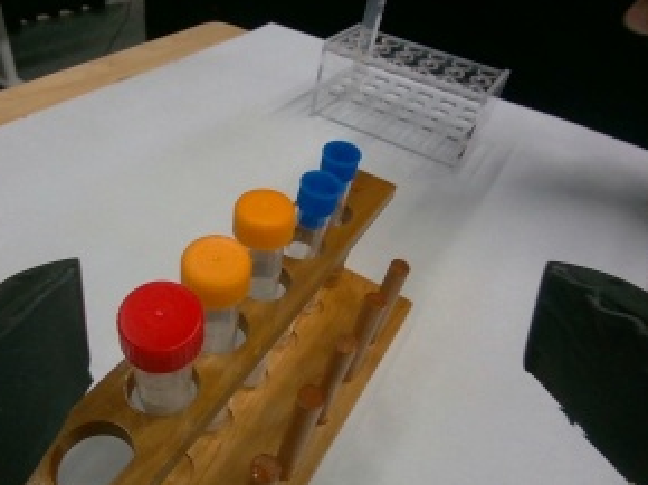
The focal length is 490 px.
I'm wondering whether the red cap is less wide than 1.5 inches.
yes
